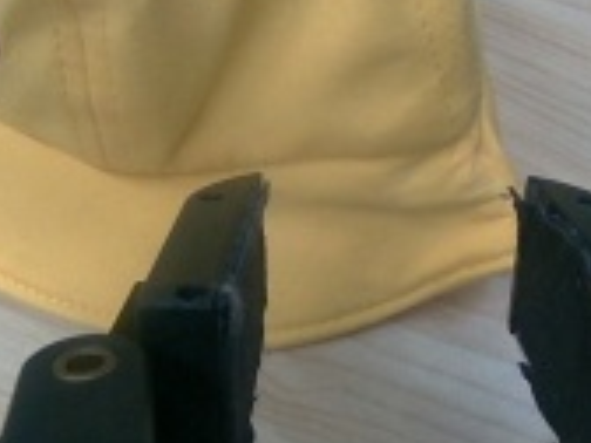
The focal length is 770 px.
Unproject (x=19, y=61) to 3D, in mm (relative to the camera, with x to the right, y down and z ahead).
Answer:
(-55, -32, 153)

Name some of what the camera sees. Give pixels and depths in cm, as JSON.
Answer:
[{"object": "hat", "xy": [153, 50], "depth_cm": 14.5}]

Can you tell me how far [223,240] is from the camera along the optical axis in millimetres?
88

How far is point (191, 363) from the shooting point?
0.076 m

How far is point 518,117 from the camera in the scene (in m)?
0.236

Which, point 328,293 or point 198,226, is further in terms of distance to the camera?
point 328,293

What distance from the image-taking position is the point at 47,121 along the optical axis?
169mm

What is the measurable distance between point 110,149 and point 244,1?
0.048 metres

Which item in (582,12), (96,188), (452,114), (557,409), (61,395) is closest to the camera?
(61,395)

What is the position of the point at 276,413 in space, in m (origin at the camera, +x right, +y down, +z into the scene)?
(-0.005, 0.048, 0.193)

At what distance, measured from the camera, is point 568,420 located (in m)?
0.085

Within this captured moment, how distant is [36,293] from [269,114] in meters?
0.078

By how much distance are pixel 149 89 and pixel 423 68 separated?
0.183 feet

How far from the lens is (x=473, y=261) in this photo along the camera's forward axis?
18.8cm

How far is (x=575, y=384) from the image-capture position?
3.29 inches

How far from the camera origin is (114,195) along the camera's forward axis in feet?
0.619

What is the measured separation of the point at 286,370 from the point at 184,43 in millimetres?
90

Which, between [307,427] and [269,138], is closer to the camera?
[269,138]
